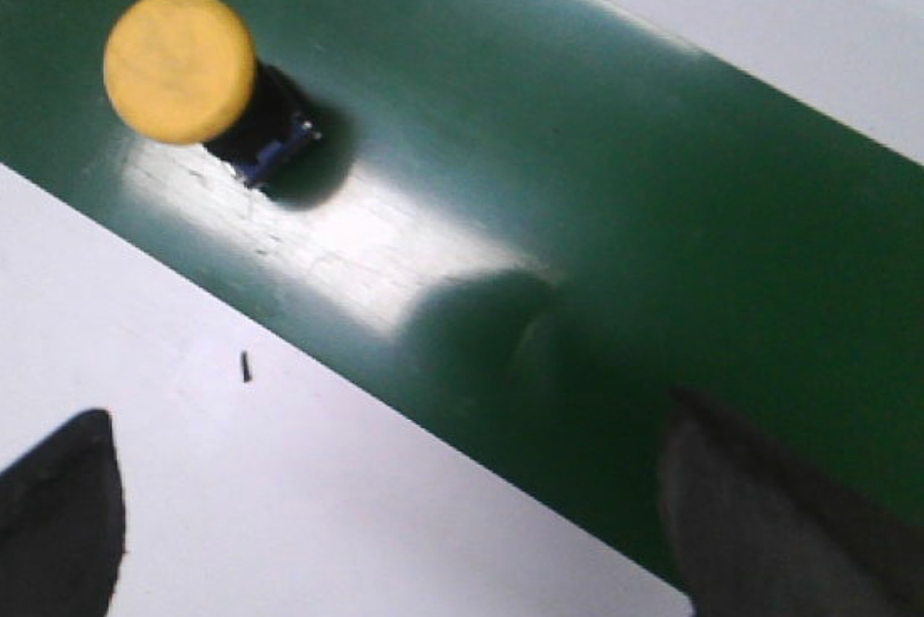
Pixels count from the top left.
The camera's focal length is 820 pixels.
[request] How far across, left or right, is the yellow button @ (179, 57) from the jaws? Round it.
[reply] 5 cm left
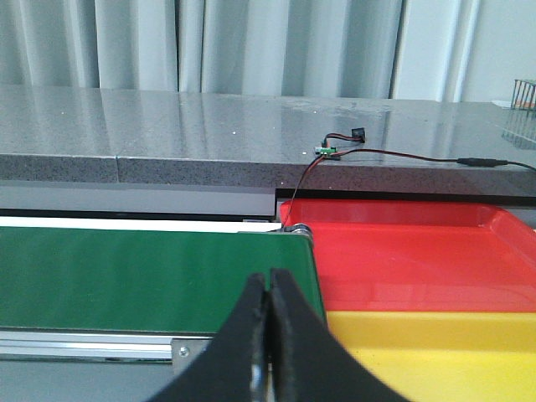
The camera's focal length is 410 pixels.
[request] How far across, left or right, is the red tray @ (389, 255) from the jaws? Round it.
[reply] 15 cm right
